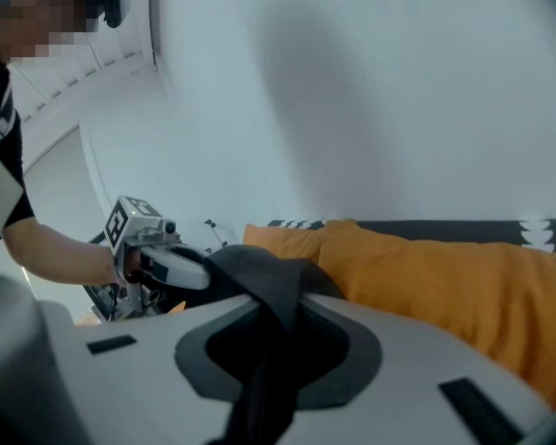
Measured from the camera, the farther of pixel column 281, row 123 and pixel column 140, row 153 is pixel column 140, row 153.
Measured from the camera, the farther of pixel column 398, row 146 and pixel column 255, row 228 is pixel column 255, row 228.
Measured from the camera, the farther of pixel column 182, row 106 and pixel column 175, row 146 is pixel column 175, row 146.
The estimated depth of pixel column 134, row 195 from the camera is 109 cm.
